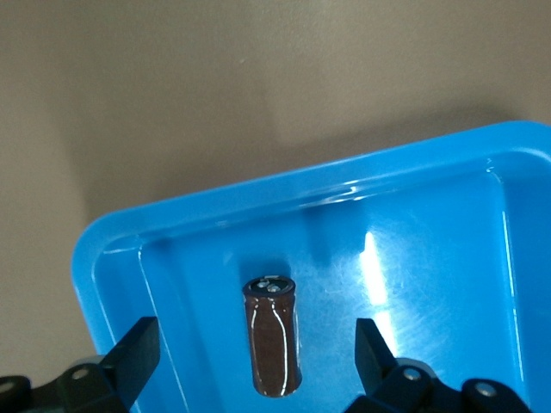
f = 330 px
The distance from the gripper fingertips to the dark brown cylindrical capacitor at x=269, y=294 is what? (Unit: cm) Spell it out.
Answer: two centimetres
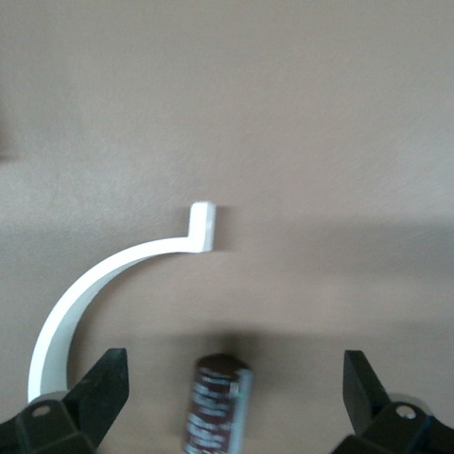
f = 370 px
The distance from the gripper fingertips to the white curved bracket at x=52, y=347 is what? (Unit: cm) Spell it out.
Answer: ten centimetres
